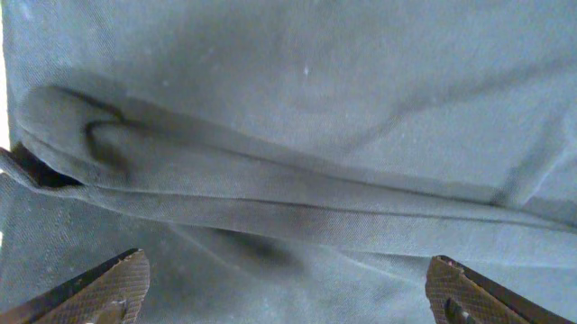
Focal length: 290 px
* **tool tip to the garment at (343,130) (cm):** 10.9
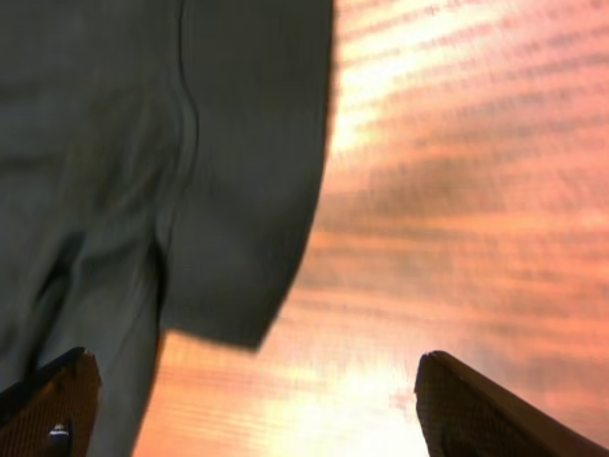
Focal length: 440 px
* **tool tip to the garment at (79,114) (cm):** 16.5
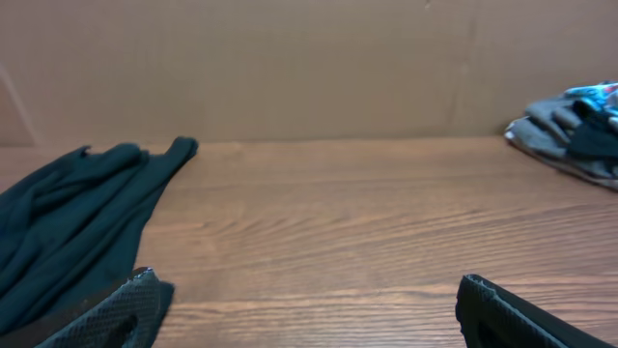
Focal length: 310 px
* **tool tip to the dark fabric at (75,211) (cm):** 42.2
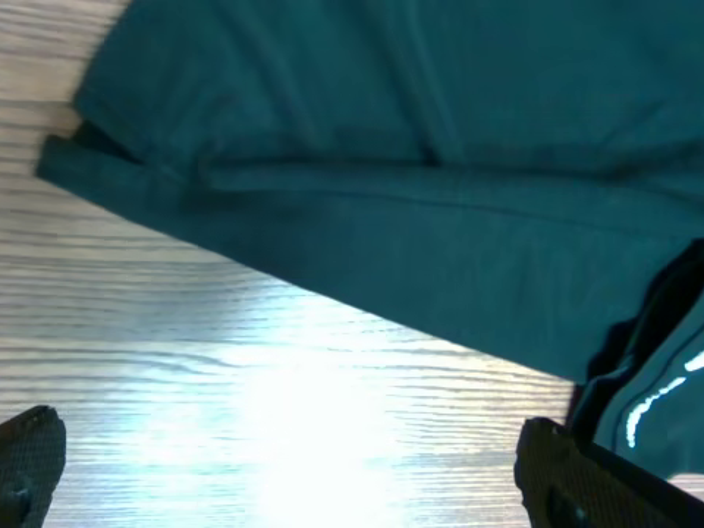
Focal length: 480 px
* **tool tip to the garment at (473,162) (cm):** 18.0
